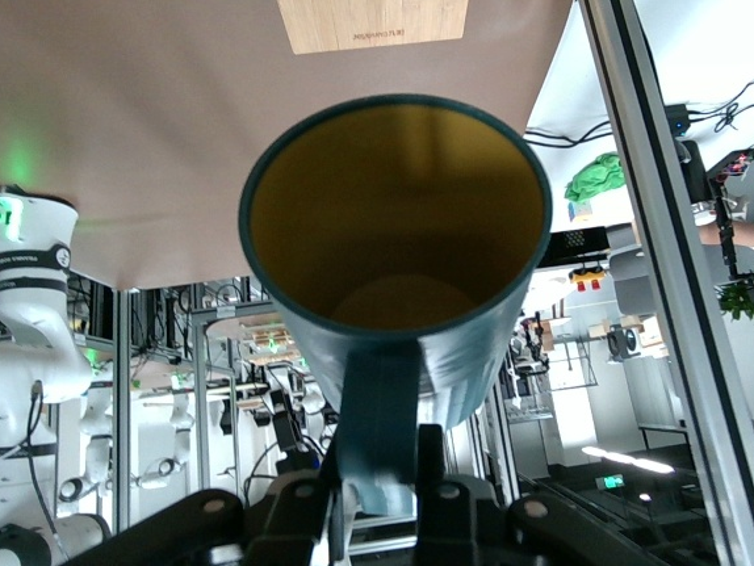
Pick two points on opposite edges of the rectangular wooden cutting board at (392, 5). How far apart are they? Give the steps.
True size ~ 24.0 cm
Edges: (279, 5), (466, 5)
Apparent size = 466 - 279 = 187 px
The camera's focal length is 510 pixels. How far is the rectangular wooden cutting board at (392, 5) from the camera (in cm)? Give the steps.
Distance from the camera = focal length * true size / apparent size = 510 * 24.0 / 187 = 65.5 cm
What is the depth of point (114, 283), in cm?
157.0
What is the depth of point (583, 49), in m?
0.81
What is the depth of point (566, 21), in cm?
73.8
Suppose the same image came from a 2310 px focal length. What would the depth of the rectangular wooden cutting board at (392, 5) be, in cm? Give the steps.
Distance from the camera = focal length * true size / apparent size = 2310 * 24.0 / 187 = 296.5 cm
